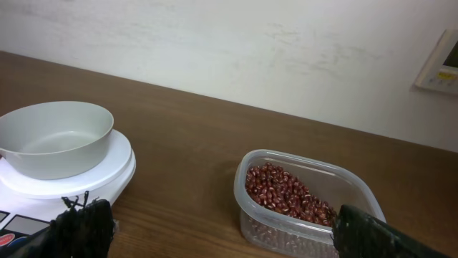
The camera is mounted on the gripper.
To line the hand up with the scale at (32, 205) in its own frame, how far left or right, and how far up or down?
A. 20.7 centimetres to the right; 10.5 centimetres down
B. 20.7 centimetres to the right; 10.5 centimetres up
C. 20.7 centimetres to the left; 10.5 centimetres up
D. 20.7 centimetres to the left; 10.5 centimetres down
D
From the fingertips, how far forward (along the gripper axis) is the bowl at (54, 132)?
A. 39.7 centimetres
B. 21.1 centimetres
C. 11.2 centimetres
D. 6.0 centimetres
B
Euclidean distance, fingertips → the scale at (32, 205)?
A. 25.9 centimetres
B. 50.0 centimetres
A
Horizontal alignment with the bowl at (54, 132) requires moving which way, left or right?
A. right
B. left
B
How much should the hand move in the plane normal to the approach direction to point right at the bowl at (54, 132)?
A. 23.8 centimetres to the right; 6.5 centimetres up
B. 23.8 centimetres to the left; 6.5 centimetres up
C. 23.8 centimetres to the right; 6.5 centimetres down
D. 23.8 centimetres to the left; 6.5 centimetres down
D
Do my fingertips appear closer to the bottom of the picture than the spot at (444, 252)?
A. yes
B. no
B
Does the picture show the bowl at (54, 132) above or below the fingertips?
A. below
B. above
B
